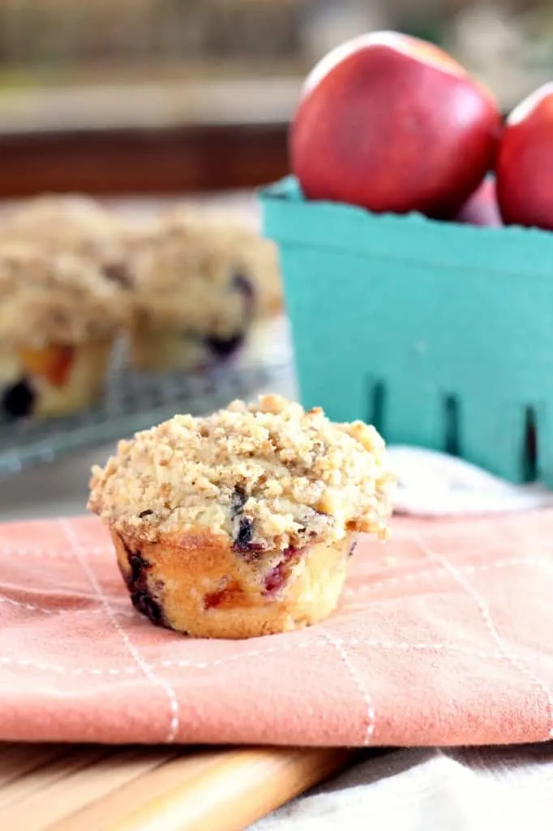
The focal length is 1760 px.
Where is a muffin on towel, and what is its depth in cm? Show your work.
Pixel: (241, 514)
Opposite edges: (113, 544), (390, 480)
Span in the image = sqrt((390 - 113)**2 + (544 - 480)**2) = 284 px
True span ~ 7.6 cm
Depth = focal length * true span / span in the image = 1760 * 7.6 / 284 = 47.1 cm
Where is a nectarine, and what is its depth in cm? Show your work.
Pixel: (392, 128)
Opposite edges: (295, 116), (497, 138)
Span in the image = sqrt((497 - 295)**2 + (138 - 116)**2) = 203 px
True span ~ 6.9 cm
Depth = focal length * true span / span in the image = 1760 * 6.9 / 203 = 59.8 cm
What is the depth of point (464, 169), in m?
0.59
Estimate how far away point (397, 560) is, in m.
0.52
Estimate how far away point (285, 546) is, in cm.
45.9
